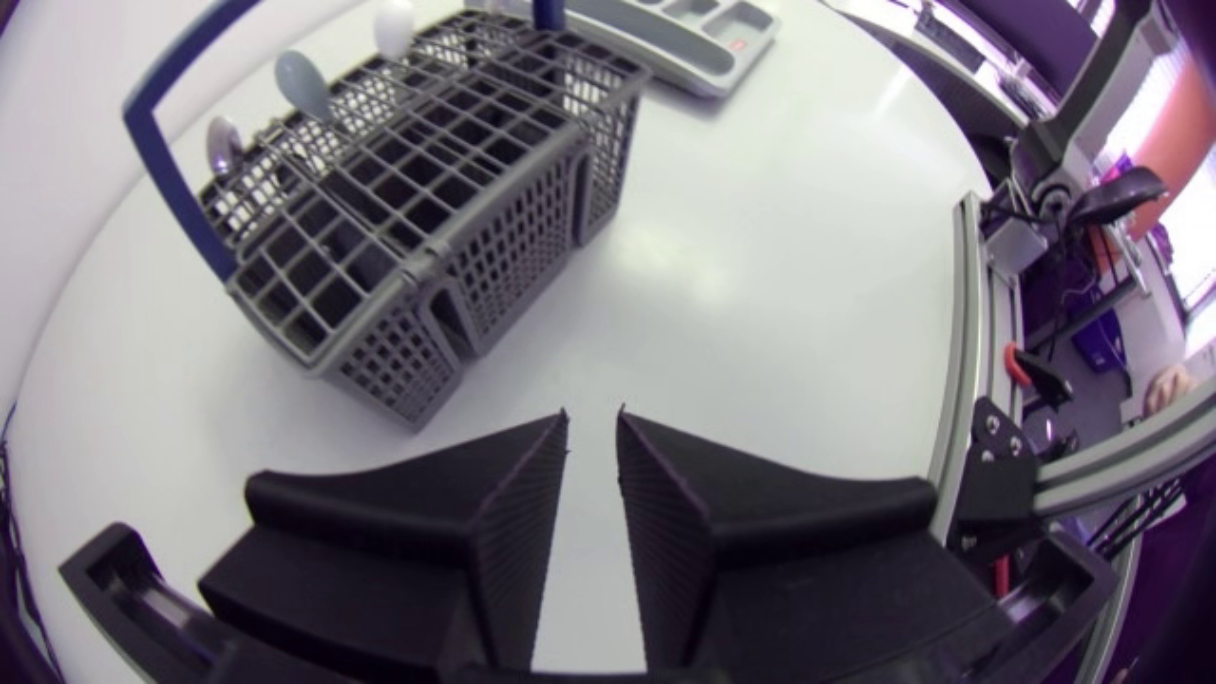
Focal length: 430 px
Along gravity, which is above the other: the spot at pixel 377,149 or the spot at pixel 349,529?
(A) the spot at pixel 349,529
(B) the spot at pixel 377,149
A
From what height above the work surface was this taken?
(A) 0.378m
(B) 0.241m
B
